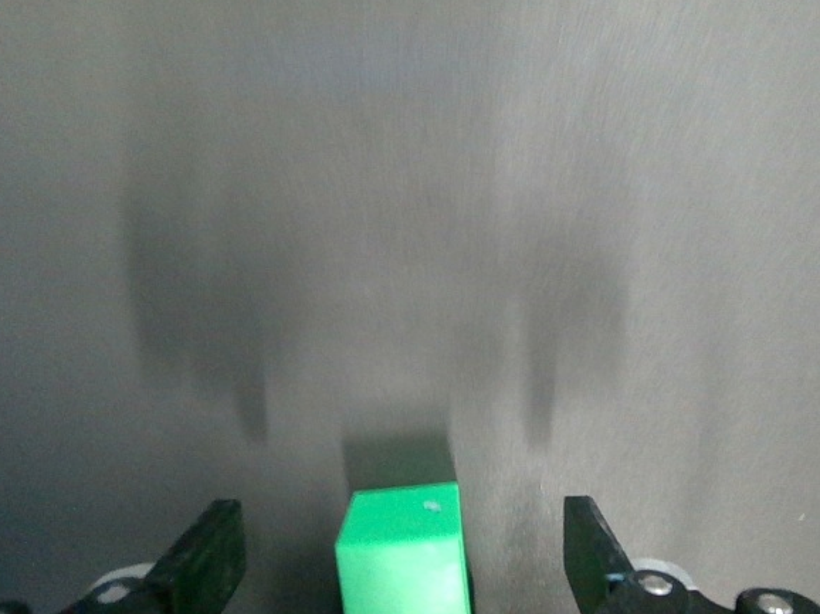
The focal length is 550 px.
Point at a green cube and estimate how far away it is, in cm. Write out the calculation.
Position in the image: (399, 548)
Endpoints: (340, 578), (465, 565)
Size in the image = √((465 − 340)² + (578 − 565)²) = 126 px
Physical size ≈ 3.3 cm
Depth = focal length × physical size / size in the image = 550 × 3.3 / 126 = 14.4 cm
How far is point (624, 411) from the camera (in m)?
0.176
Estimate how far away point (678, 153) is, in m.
0.165
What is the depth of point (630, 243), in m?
0.169
